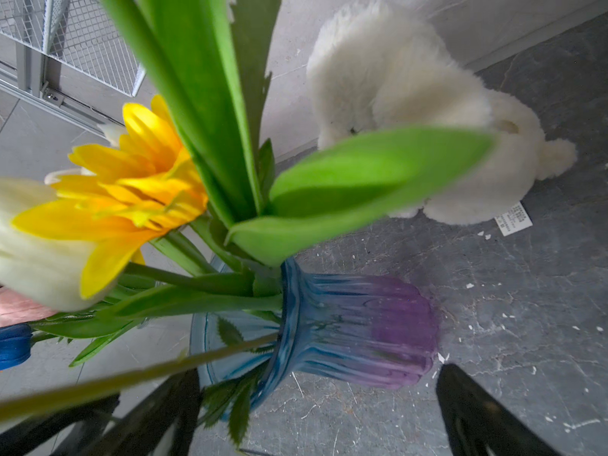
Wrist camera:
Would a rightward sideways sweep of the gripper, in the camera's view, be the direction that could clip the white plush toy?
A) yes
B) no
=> A
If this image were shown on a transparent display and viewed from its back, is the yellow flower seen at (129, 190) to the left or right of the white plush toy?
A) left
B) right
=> B
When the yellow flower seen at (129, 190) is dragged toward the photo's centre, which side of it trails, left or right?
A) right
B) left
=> B
